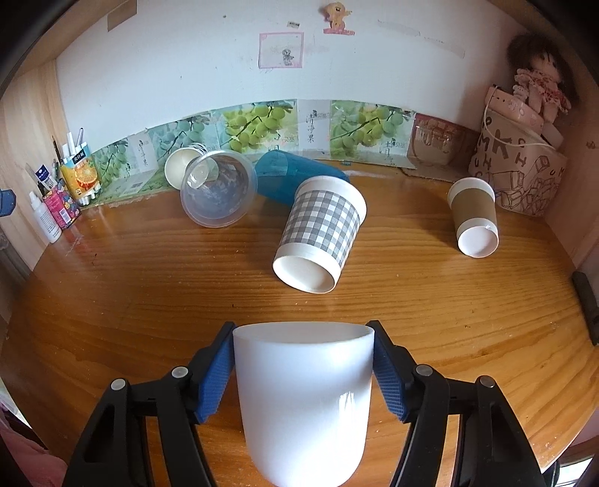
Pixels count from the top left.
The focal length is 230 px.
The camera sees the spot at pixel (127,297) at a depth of 8 in.
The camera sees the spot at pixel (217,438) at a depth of 5 in.
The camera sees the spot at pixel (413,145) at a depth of 15 in.
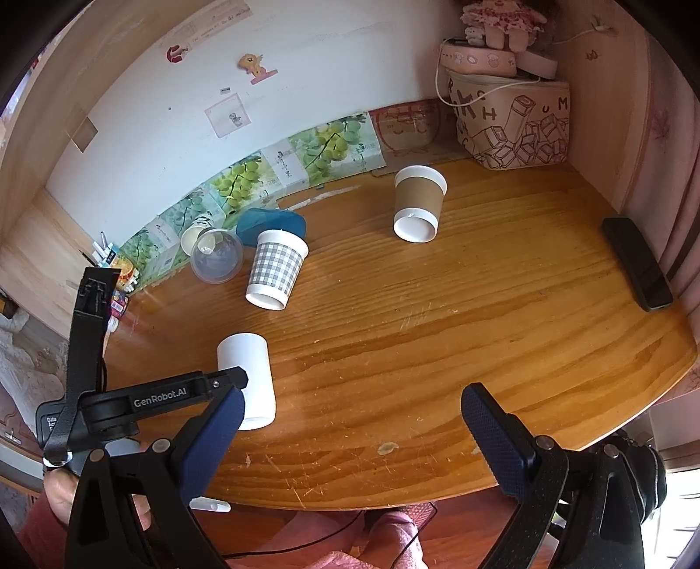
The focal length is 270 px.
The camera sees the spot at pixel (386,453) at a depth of 9 in.
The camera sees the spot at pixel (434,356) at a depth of 10 in.
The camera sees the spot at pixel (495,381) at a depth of 9 in.
